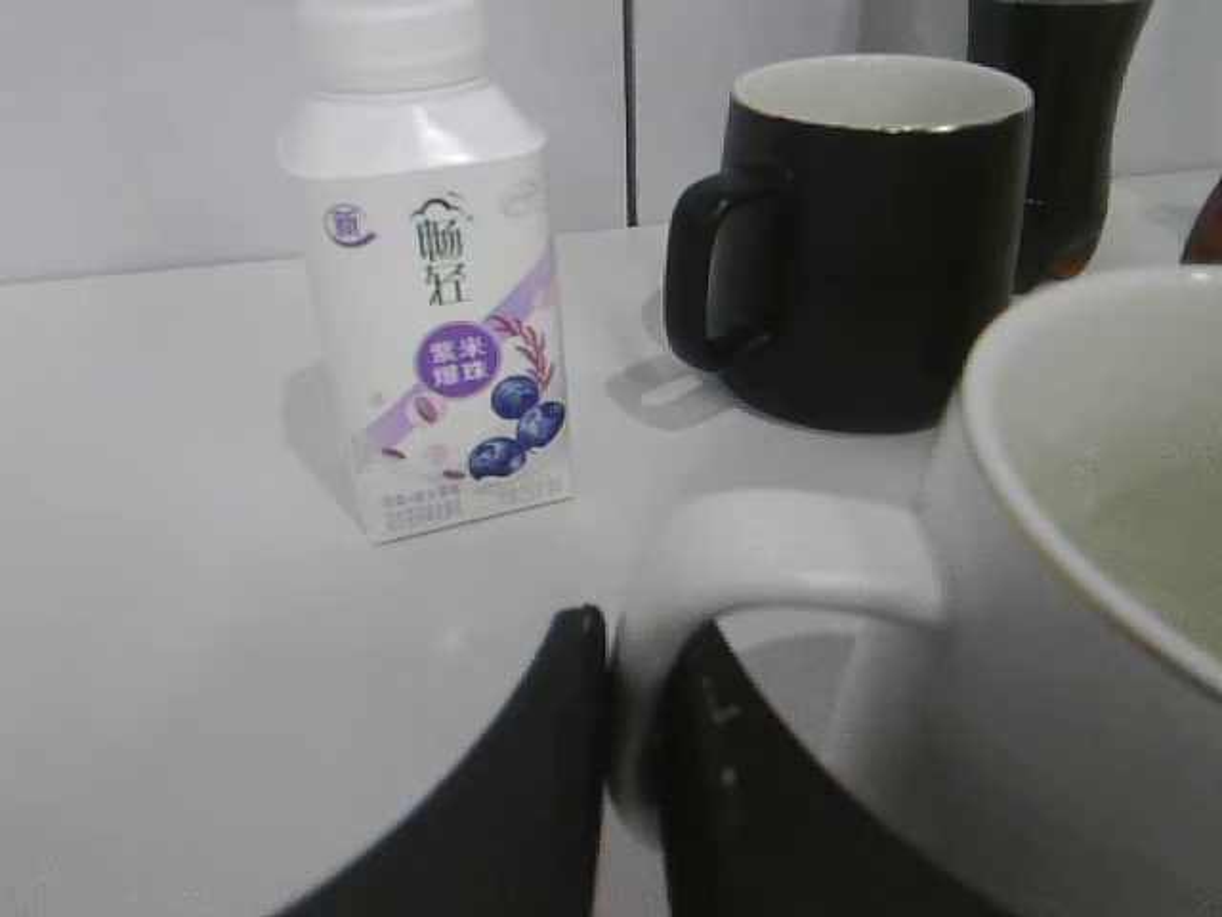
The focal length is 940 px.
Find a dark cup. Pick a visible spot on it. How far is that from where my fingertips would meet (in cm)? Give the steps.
Where the fingertips would meet: at (632, 703), depth: about 12.0 cm
Dark cup: at (842, 258), depth: about 24.4 cm
Forward = object depth - fingertip depth = 24.4 - 12.0 = 12.4 cm
Right of the fingertips: about 5.7 cm
Down from the fingertips: about -7.9 cm
Straight-line distance = sqrt(forward^2 + right^2 + down^2) = sqrt(12.4^2 + 5.7^2 + (-7.9)^2) = 15.8 cm
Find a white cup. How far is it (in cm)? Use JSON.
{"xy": [1051, 772], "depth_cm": 7.7}
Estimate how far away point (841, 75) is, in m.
0.288
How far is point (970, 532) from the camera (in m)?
0.082
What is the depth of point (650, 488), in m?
0.247
